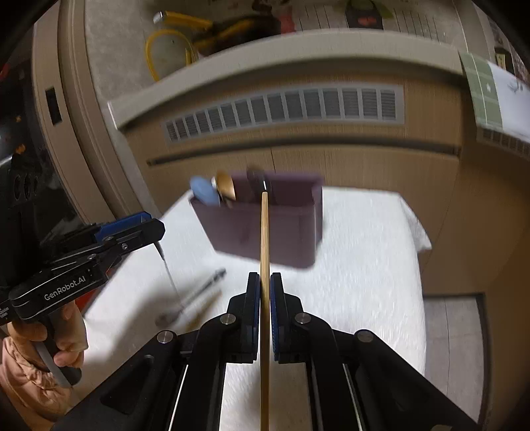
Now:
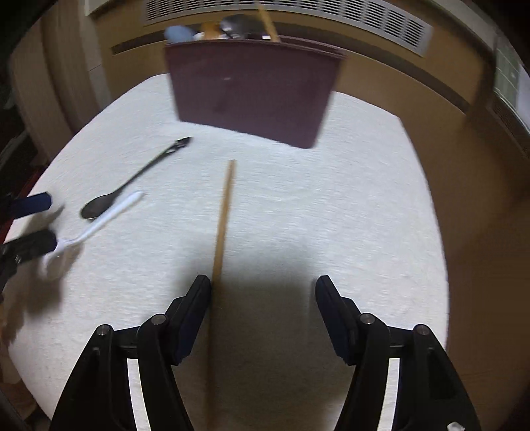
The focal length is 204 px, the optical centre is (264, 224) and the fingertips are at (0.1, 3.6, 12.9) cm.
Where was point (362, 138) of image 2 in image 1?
[358, 243]
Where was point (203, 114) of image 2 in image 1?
[232, 246]
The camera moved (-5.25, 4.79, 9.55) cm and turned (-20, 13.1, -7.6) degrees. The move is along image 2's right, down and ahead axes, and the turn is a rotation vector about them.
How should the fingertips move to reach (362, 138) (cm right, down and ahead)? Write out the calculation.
Same point in image 1: (358, 243)
Lens distortion: too large to triangulate
Depth ≈ 23.0 cm
Right of the camera ≈ 13.1 cm
Down from the camera ≈ -11.3 cm
From the fingertips = (right, down, depth) - fingertips = (13.1, -11.3, 23.0) - (0.1, 3.6, 12.9) = (13.0, -14.9, 10.1) cm
Between the fingers? no
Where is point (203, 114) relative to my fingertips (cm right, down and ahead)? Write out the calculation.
Same point in image 1: (232, 246)
Lens distortion: too large to triangulate
Depth ≈ 20.5 cm
Right of the camera ≈ -7.0 cm
Down from the camera ≈ -12.7 cm
From the fingertips = (right, down, depth) - fingertips = (-7.0, -12.7, 20.5) - (0.1, 3.6, 12.9) = (-7.1, -16.3, 7.6) cm
Between the fingers? no
